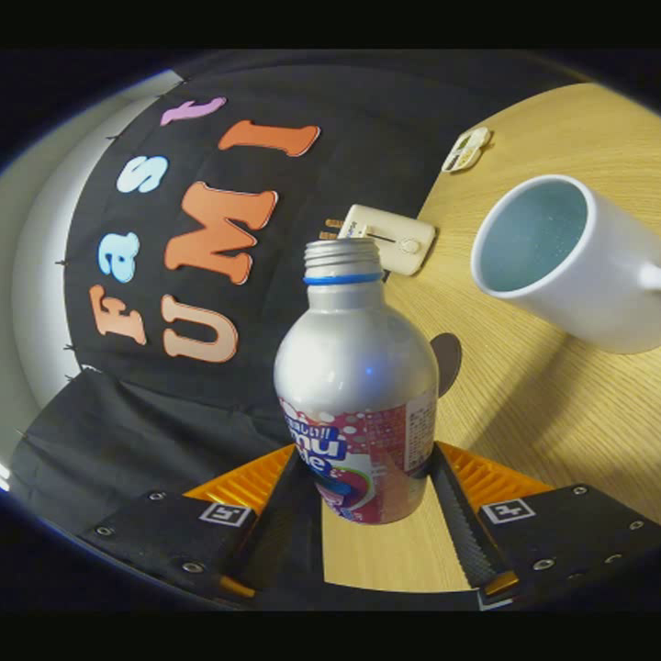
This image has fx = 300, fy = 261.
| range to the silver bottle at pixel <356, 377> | 10 cm |
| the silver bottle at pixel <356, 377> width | 6 cm |
